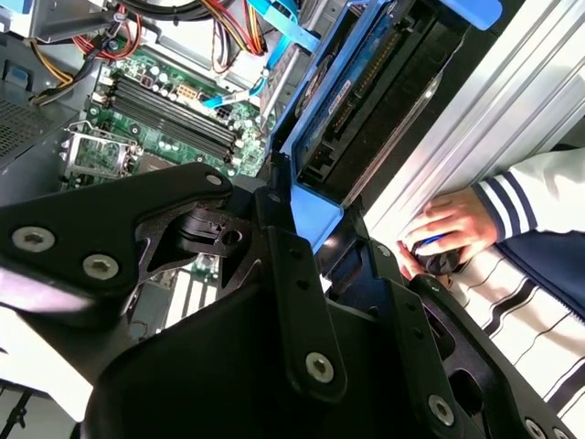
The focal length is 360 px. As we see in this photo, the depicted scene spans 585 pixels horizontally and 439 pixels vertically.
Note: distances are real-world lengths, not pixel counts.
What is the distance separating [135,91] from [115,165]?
8.9 centimetres

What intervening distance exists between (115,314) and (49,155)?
0.36m

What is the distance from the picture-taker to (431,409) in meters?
0.07

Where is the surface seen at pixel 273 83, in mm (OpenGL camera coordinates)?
(-13, 103, -277)

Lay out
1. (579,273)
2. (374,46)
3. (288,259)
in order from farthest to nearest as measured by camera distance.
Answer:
(579,273) → (374,46) → (288,259)

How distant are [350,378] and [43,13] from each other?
0.27 metres

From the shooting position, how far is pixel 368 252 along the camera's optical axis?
121 mm

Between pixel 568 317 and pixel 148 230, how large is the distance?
0.49 meters

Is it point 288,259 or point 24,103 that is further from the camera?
point 24,103

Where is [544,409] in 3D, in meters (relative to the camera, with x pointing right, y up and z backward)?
(0.061, -0.046, -0.086)

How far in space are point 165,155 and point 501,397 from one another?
39.8 centimetres

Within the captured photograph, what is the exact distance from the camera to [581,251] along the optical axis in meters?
0.42

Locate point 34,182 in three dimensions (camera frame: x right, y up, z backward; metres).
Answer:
(-0.247, 0.034, -0.344)

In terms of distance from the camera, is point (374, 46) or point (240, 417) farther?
point (374, 46)

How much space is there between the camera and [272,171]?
0.446ft

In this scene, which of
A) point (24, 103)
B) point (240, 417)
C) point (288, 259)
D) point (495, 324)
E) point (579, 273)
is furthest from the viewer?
point (495, 324)

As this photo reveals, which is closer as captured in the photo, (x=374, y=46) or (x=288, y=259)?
(x=288, y=259)

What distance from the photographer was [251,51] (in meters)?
0.33

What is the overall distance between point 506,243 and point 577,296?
0.10 m

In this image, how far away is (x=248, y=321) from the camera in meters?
0.07

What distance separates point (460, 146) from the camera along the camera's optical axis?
45.5 centimetres

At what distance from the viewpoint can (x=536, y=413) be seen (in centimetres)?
8.3

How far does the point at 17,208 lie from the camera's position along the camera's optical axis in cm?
6.8
